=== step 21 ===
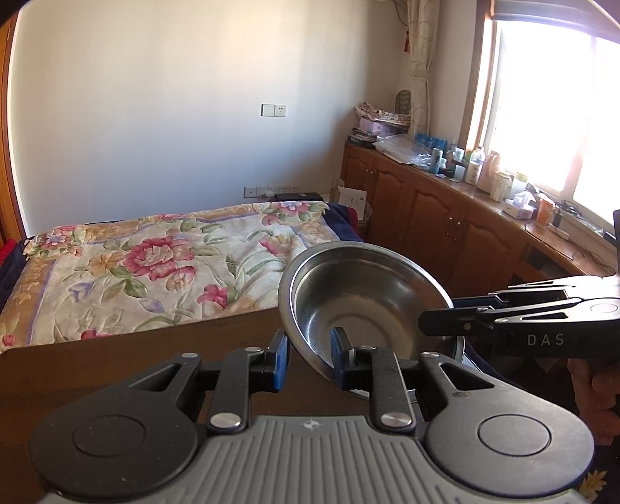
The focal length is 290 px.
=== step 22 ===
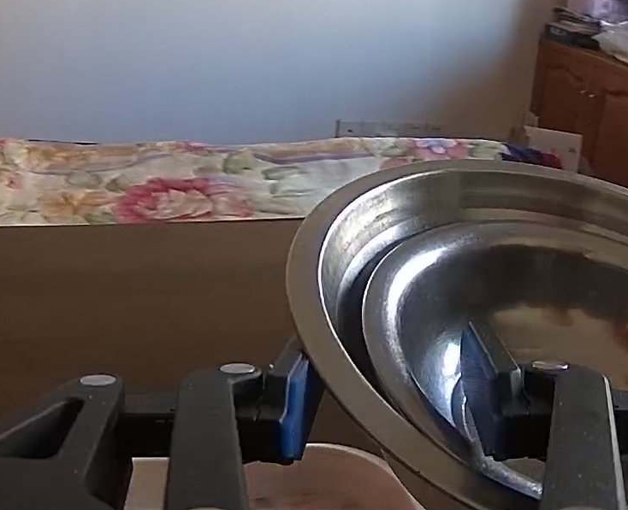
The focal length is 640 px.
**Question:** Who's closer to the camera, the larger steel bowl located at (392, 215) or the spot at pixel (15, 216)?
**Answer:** The larger steel bowl located at (392, 215)

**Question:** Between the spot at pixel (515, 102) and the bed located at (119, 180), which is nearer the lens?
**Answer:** The bed located at (119, 180)

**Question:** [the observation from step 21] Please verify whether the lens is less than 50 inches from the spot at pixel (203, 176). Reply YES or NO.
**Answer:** NO

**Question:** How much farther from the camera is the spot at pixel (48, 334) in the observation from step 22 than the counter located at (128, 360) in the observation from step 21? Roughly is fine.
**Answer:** 3 inches

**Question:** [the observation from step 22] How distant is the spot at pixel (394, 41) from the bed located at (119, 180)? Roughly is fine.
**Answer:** 50 inches

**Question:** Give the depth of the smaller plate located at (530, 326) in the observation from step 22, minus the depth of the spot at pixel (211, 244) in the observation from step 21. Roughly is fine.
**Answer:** -33 inches

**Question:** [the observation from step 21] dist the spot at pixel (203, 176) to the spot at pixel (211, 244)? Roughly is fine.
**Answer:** 40 inches

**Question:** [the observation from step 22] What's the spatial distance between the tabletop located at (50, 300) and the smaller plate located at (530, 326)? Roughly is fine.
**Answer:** 12 inches

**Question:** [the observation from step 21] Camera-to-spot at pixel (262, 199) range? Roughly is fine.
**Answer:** 82 inches

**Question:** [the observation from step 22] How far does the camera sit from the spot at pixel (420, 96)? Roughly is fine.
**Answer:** 89 inches

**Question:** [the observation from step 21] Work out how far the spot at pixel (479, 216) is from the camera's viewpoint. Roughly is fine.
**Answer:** 46 inches

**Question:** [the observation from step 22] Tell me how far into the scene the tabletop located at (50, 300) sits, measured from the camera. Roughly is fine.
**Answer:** 16 inches

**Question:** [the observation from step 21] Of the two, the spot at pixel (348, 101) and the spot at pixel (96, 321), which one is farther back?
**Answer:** The spot at pixel (348, 101)

